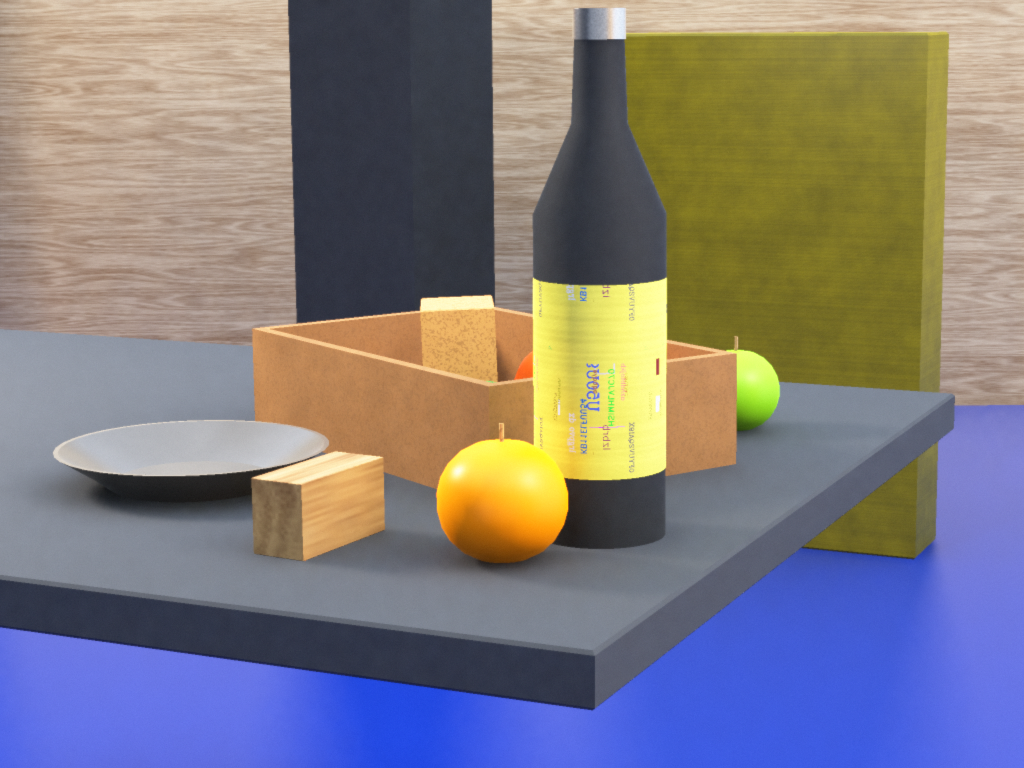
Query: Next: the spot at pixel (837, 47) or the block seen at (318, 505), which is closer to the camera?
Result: The block seen at (318, 505)
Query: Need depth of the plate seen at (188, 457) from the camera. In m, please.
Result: 1.4 metres
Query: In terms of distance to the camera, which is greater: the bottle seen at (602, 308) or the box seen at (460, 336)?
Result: The box
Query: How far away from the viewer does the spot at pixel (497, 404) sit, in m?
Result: 1.3 metres
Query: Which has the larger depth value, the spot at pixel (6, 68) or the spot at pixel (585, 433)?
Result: The spot at pixel (6, 68)
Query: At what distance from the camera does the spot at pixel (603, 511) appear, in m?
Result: 1.2 metres
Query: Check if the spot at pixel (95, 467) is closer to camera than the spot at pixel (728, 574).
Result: Nope
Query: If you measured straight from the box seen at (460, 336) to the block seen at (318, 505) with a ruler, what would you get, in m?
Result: 0.3 metres
